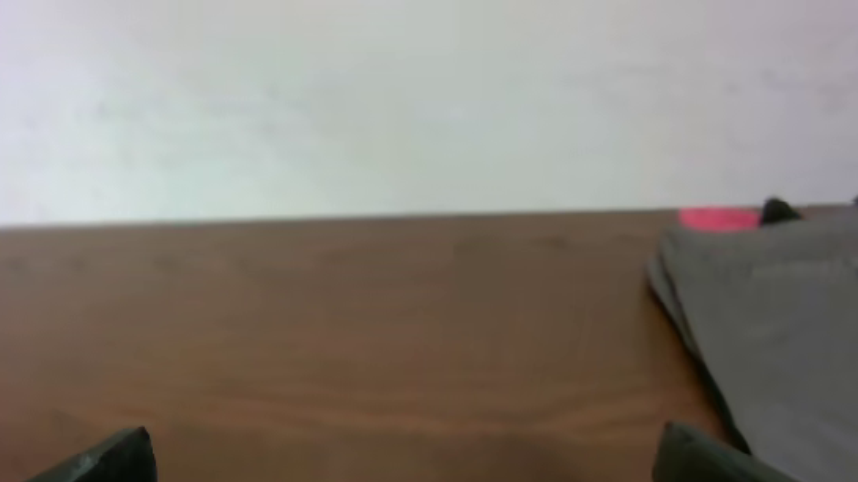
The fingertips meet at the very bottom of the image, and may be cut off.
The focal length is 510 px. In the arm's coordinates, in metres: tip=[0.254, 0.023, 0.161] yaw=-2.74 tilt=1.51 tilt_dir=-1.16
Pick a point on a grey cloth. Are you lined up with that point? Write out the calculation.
Grey cloth: pixel (784, 293)
Where the gripper would land if it went straight down: below the image
Error right in the image ≈ 0.258 m
Error up in the image ≈ 0.246 m
Image right, in the arm's axes = (cos(yaw), sin(yaw)) = (cos(-2.74), sin(-2.74)) = (-0.920, -0.391)
Image up, in the arm's axes = (-sin(yaw), cos(yaw)) = (0.391, -0.920)
Move = error right * image right + error up * image up = 0.258 * (-0.920, -0.391) + 0.246 * (0.391, -0.920) = (-0.141, -0.327) m
New position = tip + move = (0.254, 0.023) + (-0.141, -0.327) = (0.113, -0.304) m
Length of the move = sqrt((-0.141)^2 + (-0.327)^2) = 0.356 m
Lined up (within 0.02 m)? 0.356 >= 0.02, so no
